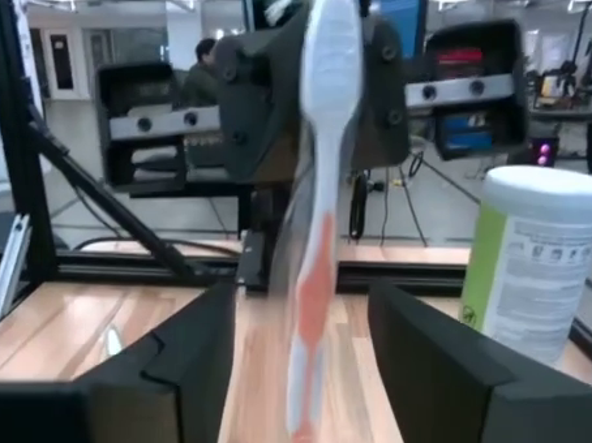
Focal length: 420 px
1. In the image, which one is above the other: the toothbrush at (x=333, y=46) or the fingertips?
In the image, the toothbrush at (x=333, y=46) is above the fingertips.
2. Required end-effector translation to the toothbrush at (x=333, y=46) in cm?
0.7 cm to the right, 6.0 cm up and 1.6 cm forward in the hand's frame.
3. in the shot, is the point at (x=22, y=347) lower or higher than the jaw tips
In the shot, the point at (x=22, y=347) appears lower than the jaw tips.
